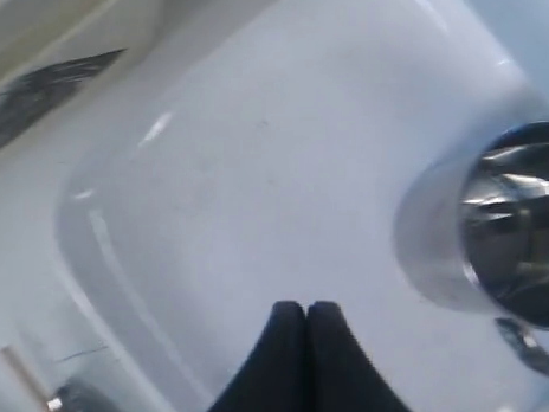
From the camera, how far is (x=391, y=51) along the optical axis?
0.318 metres

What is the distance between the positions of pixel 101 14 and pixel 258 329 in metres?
0.161

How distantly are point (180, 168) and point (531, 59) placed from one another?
21.0 centimetres

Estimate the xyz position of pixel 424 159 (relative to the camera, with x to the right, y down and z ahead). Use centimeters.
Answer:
(8.1, -2.5, 31.3)

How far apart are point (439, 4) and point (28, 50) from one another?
8.86 inches

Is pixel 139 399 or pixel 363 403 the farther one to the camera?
pixel 139 399

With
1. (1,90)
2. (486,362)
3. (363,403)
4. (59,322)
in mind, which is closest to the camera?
(363,403)

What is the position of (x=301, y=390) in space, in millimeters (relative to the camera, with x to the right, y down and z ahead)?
(4, 27, 87)

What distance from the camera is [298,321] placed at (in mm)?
105

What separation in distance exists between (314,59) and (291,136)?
0.147 ft

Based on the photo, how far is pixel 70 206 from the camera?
282mm

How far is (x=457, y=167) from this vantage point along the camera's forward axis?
0.824 ft

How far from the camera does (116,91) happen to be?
0.292m

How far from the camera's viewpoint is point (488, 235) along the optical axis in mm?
286

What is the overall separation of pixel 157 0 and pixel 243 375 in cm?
21.4

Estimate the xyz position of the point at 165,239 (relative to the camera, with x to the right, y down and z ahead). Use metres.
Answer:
(-0.053, 0.016, 0.286)

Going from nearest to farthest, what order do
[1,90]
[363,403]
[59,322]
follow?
[363,403]
[1,90]
[59,322]

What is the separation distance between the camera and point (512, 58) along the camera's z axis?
0.328 meters

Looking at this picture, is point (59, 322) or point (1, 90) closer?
point (1, 90)

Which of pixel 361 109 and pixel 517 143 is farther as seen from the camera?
pixel 361 109

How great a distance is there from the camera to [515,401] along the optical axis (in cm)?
30.5

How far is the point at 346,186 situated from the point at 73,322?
14.7cm

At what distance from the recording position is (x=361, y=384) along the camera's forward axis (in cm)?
8.5
